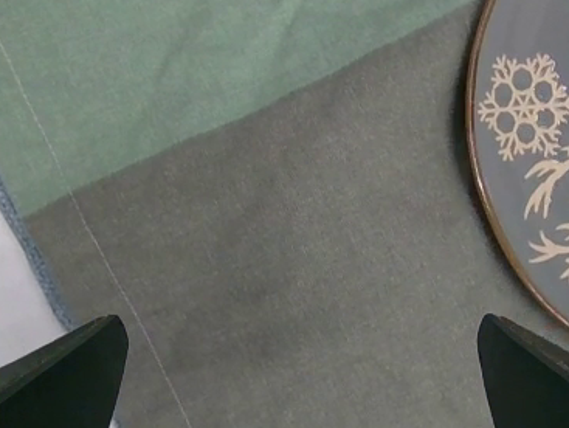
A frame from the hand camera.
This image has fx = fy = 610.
Query: Taking 0.52 meters as the threshold, is the point at (x=126, y=393) beyond it from the camera?
Result: no
Query: Work out how far the point at (x=537, y=224) is from the camera's viewpoint. Reply in plain English.
Result: Roughly 0.230 meters from the viewpoint.
Query: Give me the depth of the point at (x=327, y=154). Reply in plain English.
Result: 0.230 meters, roughly.
